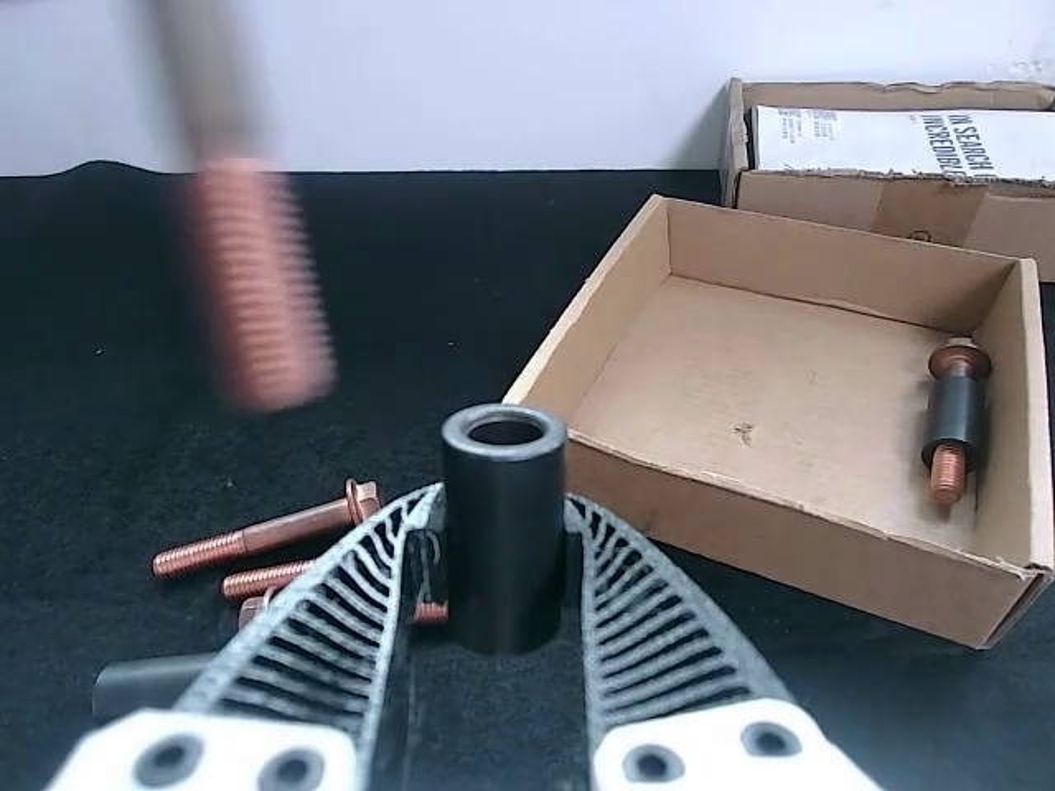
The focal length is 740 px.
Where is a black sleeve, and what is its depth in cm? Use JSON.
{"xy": [505, 542], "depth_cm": 11.4}
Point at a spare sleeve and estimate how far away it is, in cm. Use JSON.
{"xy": [149, 679], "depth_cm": 20.8}
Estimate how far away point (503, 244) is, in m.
0.398
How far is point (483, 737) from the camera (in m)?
0.216
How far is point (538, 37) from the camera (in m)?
0.402
